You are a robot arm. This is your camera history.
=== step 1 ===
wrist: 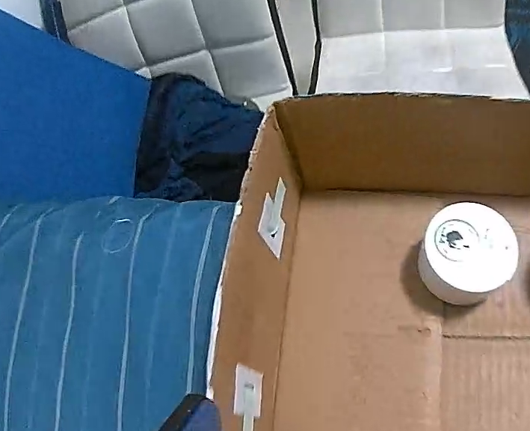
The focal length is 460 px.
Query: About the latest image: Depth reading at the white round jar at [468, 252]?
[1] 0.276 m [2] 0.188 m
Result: [1] 0.276 m
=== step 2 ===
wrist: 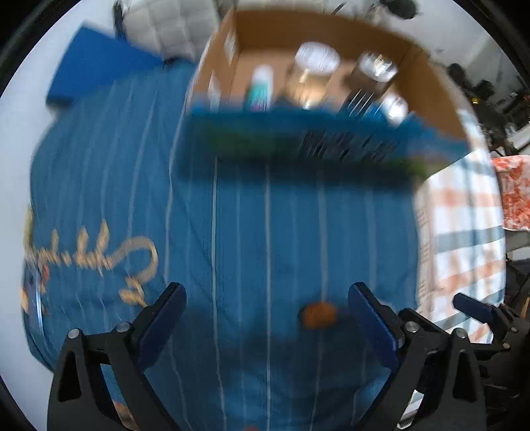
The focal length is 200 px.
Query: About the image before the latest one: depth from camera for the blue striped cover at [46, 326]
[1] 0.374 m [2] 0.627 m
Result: [1] 0.374 m
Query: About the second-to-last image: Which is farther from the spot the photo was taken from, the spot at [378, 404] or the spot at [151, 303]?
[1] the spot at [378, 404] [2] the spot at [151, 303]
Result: [2] the spot at [151, 303]
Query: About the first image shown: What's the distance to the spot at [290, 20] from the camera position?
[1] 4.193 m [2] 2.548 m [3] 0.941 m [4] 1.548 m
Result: [4] 1.548 m
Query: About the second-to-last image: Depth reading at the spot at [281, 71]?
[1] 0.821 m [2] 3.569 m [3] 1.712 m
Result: [1] 0.821 m
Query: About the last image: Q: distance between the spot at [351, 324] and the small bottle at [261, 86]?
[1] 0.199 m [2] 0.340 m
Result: [2] 0.340 m
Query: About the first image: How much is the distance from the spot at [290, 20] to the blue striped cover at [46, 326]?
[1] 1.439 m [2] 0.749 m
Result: [1] 1.439 m
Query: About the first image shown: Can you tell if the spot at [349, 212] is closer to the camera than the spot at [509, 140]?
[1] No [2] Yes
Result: [1] No
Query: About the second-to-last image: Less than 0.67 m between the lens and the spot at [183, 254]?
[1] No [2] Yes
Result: [2] Yes
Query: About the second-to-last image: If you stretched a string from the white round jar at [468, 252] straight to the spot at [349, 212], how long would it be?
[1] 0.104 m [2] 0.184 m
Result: [1] 0.104 m
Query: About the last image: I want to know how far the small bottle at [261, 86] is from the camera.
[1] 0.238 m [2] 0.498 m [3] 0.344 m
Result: [1] 0.238 m
